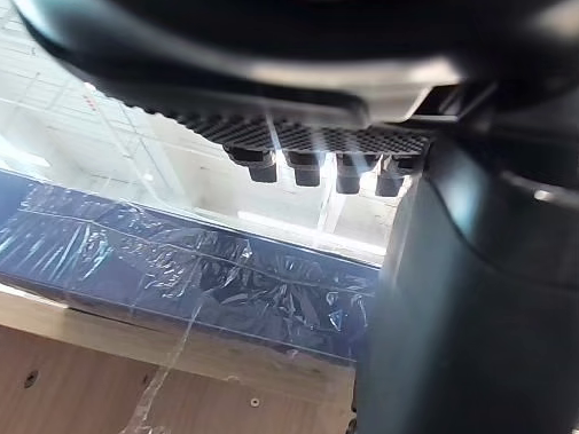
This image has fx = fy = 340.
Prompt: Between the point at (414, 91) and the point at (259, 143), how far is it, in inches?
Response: Estimated: 1.7 inches.

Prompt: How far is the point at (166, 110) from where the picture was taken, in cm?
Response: Its depth is about 6.3 centimeters.

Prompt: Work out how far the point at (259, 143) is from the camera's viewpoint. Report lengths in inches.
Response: Roughly 3.3 inches.

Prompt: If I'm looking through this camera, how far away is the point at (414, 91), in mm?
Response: 50 millimeters from the camera.

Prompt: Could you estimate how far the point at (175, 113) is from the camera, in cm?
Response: That's 6.4 centimeters.

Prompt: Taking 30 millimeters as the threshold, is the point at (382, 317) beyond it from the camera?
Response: Yep.

